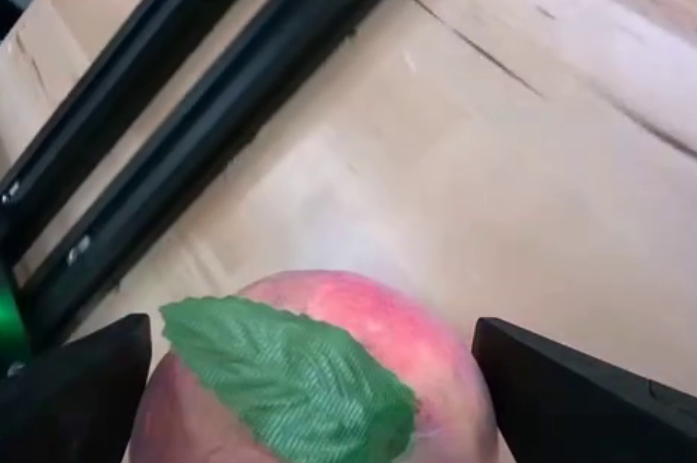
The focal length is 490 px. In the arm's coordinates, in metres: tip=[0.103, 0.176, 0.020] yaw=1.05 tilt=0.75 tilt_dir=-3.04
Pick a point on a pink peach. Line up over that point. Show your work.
Pink peach: at (306, 402)
Spot straight below the gripper: (323, 339)
Error right in the image ≈ 0.011 m, after correcting for the viewing angle (in raw pixels, the point is left of the landing spot)
Error up in the image ≈ -0.012 m
Image right, in the arm's axes = (cos(yaw), sin(yaw)) = (cos(1.05), sin(1.05)) = (0.498, 0.867)
Image up, in the arm's axes = (-sin(yaw), cos(yaw)) = (-0.867, 0.498)
Move = error right · image right + error up · image up = 0.011 · (0.498, 0.867) + (-0.012) · (-0.867, 0.498) = (0.016, 0.004) m
New position = tip + move = (0.103, 0.176) + (0.016, 0.004) = (0.119, 0.180) m
Distance to move = √(0.016² + 0.004²) = 0.016 m
Lined up before the move (within 0.02 m)? 0.016 < 0.02, so yes
